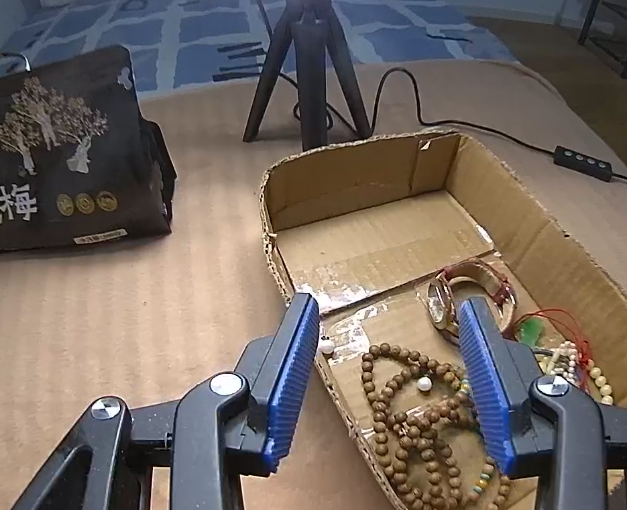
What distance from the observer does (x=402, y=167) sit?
0.31m

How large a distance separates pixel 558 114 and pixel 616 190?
0.15 m

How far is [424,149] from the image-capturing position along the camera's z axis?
299mm

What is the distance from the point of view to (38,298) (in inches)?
10.63

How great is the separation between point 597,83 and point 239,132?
149.7 centimetres

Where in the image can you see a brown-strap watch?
(469,288)

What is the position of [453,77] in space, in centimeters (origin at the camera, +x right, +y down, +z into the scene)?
(17.6, -22.7, 47.3)

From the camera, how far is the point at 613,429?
0.06 m

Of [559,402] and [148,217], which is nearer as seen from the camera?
[559,402]

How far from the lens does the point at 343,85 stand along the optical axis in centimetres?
32.2

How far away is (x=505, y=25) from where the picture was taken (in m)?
1.50

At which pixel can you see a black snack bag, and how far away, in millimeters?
(37, 161), 248 millimeters

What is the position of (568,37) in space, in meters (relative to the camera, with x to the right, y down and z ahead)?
(1.171, -1.006, 1.468)

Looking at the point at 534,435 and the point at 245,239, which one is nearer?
the point at 534,435

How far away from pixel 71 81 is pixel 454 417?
0.31 metres

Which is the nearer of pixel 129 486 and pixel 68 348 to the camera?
pixel 129 486

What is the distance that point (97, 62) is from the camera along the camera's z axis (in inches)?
8.35

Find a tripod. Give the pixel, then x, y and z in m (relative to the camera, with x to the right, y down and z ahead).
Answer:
[312,80], at (-0.004, -0.119, 0.268)

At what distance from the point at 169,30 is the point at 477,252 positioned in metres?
0.60

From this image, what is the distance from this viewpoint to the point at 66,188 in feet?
0.86

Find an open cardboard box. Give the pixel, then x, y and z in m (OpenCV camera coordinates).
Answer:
[575,252], at (0.166, 0.003, 0.227)
